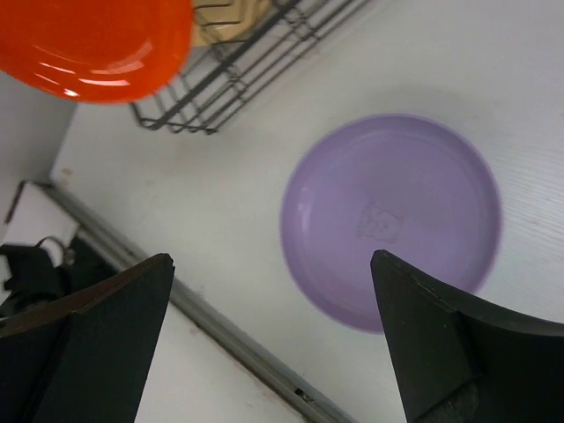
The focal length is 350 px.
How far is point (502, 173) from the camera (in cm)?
30.1
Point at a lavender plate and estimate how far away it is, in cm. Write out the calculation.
Pixel: (394, 182)
Edges: (287, 260), (491, 174)
Apparent size = √((491 − 287)² + (260 − 174)²) = 221 px
Actual size ≈ 20.0 cm
Distance from the camera = focal length × actual size / apparent size = 350 × 20.0 / 221 = 31.7 cm
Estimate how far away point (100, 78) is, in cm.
24.3
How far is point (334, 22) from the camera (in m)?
0.397
